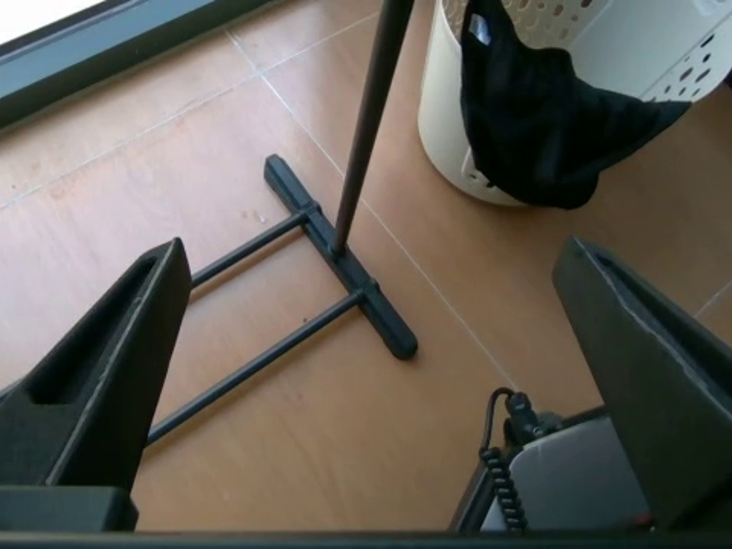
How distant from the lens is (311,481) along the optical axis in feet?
2.378

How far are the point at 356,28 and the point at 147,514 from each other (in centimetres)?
96.1

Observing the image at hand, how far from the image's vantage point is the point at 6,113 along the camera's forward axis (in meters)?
0.846

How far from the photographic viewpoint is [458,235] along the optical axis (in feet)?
2.899

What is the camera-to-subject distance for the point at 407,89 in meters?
1.002

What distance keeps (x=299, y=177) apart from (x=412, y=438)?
48.3cm

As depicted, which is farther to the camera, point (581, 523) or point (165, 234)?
point (165, 234)

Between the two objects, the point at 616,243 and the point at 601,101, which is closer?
the point at 601,101

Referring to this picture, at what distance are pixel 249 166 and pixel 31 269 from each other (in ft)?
1.314

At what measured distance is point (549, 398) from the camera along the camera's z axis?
80.4 centimetres

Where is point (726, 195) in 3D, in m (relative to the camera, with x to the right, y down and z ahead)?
(0.693, -0.152, 0.990)

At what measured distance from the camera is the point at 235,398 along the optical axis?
29.71 inches

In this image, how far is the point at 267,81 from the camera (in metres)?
0.970

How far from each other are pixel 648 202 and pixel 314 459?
2.534 feet

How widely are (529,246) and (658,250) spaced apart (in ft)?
0.805

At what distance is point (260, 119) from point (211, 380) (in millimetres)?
492

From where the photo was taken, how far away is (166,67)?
0.958m

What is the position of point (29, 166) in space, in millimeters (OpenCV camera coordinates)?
(-597, -192, 851)

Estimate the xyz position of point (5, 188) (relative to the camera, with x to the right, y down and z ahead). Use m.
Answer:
(-0.628, -0.151, 0.832)

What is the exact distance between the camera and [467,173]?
2.745ft
